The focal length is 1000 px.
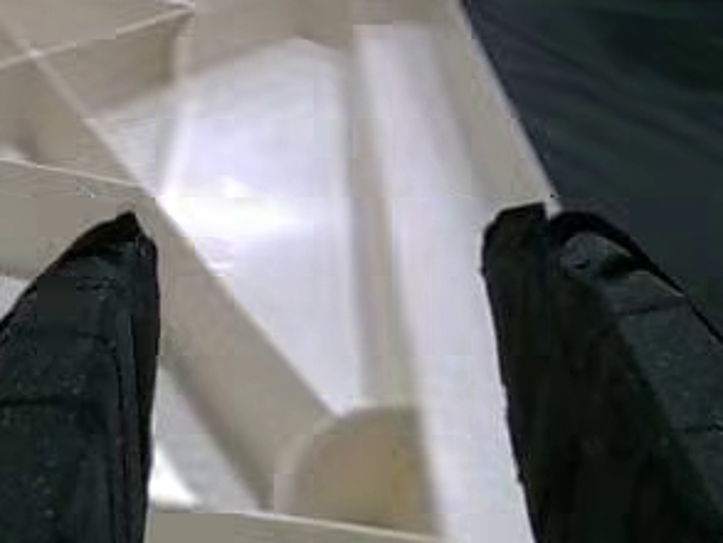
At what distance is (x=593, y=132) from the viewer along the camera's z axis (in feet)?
1.52

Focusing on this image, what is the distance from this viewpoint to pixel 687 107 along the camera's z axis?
1.720 ft

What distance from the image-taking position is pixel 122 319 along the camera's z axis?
0.08 metres

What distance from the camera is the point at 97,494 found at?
0.226 feet

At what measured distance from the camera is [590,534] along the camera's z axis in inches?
3.21

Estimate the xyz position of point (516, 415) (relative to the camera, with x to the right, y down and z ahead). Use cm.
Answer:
(1.4, 1.3, 9.8)

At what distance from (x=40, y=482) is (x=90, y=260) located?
0.03 m

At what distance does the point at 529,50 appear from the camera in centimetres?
54.4

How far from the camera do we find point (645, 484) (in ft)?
0.23

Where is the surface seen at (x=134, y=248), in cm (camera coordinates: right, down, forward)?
(-2.2, -0.2, 9.4)

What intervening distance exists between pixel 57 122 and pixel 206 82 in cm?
10.0

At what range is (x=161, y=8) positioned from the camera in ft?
1.21

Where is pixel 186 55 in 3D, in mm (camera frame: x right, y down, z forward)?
(-67, -83, 370)

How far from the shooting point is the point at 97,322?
3.11 inches
